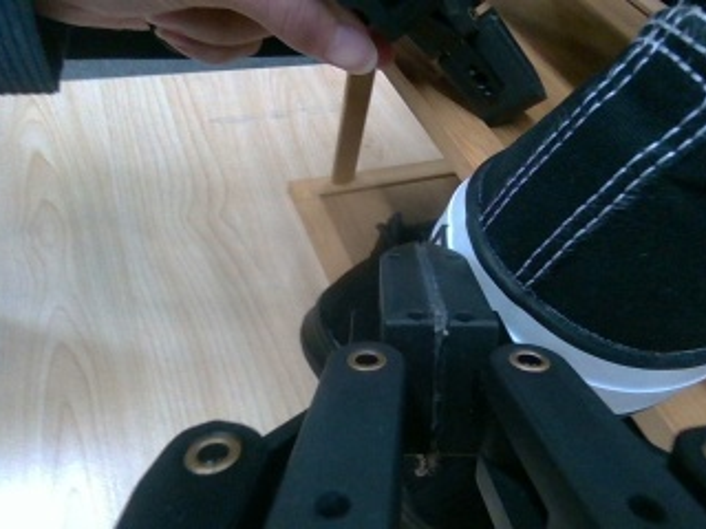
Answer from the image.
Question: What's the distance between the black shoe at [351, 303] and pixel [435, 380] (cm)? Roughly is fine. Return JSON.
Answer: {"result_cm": 18}

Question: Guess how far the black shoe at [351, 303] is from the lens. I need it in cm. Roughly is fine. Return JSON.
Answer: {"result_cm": 26}

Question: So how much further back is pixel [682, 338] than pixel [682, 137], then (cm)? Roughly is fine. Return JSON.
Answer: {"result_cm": 2}

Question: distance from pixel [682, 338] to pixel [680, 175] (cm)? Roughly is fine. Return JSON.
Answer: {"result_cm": 4}

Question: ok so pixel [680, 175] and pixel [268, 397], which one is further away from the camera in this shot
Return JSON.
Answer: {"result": "pixel [268, 397]"}

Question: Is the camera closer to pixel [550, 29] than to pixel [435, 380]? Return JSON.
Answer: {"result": false}

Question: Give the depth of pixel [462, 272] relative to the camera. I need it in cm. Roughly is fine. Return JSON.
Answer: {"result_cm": 10}

